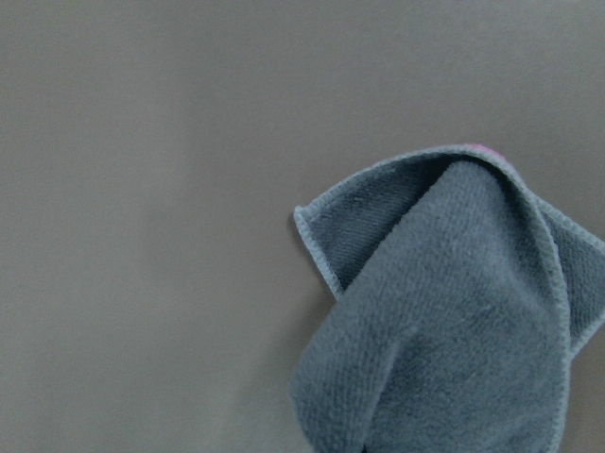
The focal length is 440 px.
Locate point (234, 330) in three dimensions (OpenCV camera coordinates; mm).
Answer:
(-32, 50, 204)

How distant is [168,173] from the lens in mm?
196

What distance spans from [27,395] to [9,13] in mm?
178

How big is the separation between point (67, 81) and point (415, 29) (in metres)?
0.152

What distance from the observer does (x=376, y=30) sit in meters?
0.182

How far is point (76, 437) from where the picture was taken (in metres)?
0.216

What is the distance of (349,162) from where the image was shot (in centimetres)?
18.9

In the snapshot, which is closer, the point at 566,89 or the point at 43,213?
the point at 566,89

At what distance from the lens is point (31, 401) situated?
0.705ft

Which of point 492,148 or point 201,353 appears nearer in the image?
point 492,148

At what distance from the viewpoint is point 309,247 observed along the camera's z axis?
19.2cm

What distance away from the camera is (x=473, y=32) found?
0.180 meters

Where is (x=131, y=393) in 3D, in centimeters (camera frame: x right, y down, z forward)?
(-8.3, 8.2, 21.2)

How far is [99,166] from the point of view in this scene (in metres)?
0.198

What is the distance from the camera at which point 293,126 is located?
189 millimetres

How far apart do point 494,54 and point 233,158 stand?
11.8 centimetres

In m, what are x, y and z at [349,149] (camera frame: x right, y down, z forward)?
(0.020, -0.033, 0.189)

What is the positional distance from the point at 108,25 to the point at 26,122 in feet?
0.185

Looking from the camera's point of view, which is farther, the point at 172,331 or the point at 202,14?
the point at 172,331

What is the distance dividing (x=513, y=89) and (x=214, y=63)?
0.416 feet
